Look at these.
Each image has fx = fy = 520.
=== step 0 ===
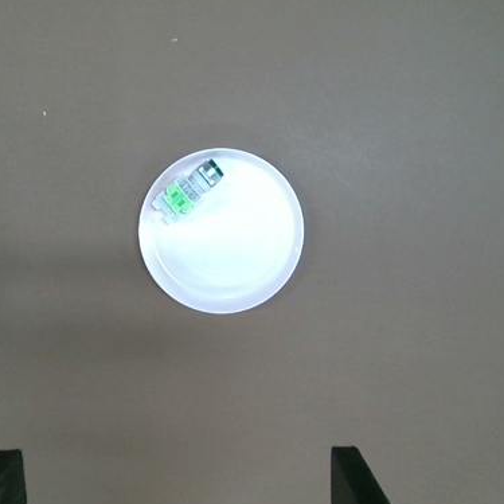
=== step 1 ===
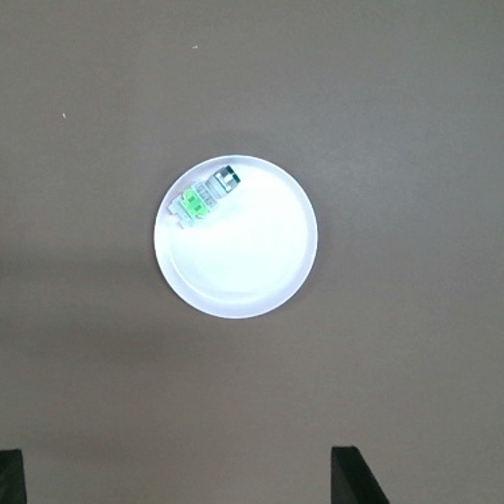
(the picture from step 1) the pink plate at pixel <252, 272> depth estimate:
23.8 inches
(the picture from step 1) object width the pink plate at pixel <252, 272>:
7.3 inches
